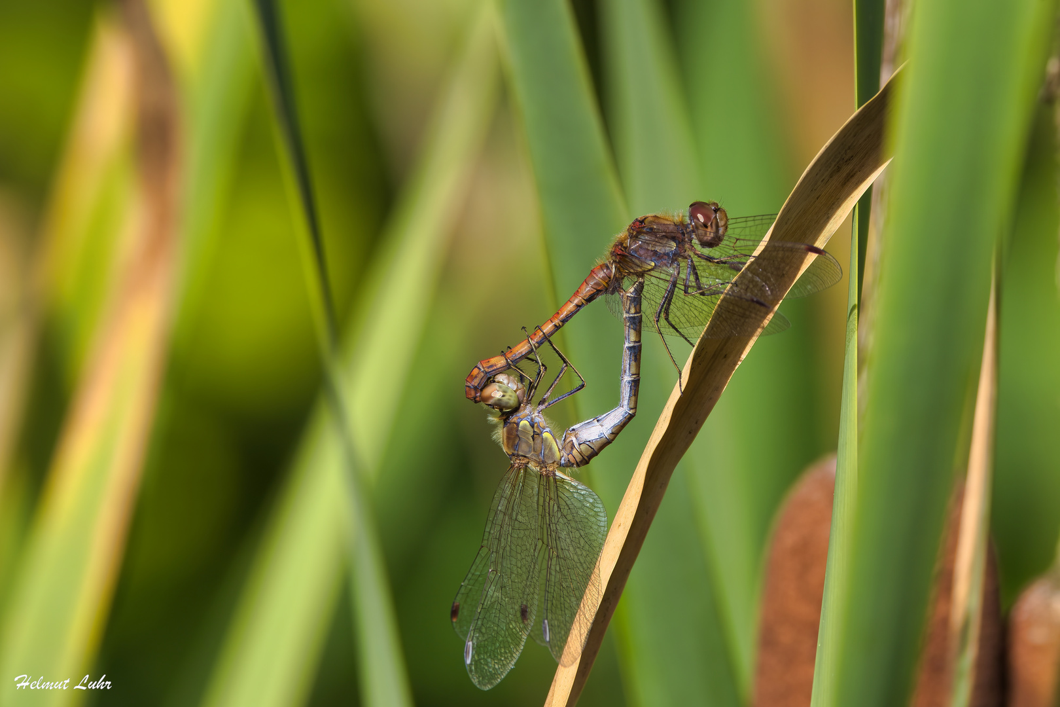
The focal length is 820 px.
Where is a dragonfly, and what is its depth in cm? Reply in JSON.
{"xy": [542, 520], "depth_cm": 10.6}
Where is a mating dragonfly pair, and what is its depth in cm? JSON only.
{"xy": [535, 481], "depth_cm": 10.7}
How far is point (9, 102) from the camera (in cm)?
14.0
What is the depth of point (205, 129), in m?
0.11
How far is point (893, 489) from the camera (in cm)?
4.9
